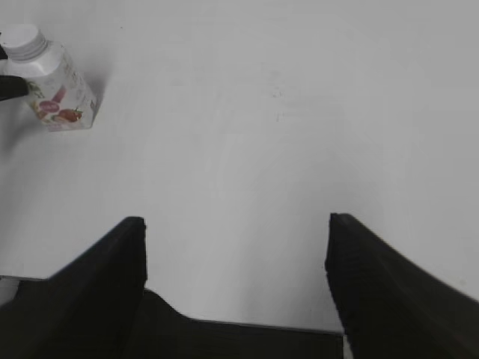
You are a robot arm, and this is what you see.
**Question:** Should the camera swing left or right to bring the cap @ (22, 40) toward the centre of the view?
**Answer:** left

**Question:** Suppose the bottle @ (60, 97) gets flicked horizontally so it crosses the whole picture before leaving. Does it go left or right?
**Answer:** right

